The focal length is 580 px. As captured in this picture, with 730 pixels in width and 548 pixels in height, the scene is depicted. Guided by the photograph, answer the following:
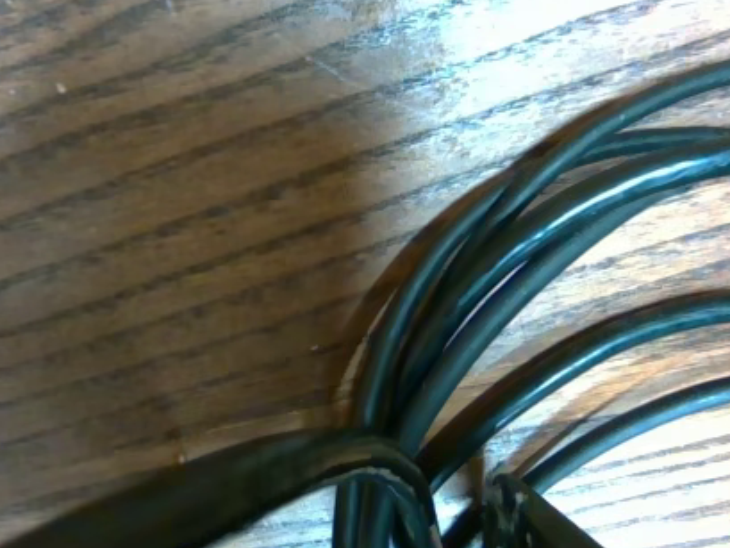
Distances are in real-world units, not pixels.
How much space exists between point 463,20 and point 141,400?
0.073 m

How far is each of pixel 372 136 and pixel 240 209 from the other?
0.070 ft

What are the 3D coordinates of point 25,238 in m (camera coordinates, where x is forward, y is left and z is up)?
(0.080, 0.048, 0.005)

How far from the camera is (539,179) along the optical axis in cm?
8.5

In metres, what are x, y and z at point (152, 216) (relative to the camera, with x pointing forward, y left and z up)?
(0.082, 0.030, 0.008)

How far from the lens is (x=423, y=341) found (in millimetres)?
88

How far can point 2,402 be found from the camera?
0.086 meters

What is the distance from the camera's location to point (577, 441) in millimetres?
100

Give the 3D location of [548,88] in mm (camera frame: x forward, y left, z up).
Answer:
(84, -26, 26)

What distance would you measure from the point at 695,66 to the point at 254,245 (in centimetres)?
6.8

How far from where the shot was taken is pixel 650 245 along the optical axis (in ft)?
0.301

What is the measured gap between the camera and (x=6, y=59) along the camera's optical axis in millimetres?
74

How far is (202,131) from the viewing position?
3.13 inches

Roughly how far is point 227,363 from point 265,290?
0.013 m

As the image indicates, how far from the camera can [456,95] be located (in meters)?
0.082

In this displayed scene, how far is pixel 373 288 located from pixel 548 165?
3.1 cm

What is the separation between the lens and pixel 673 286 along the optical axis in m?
0.094
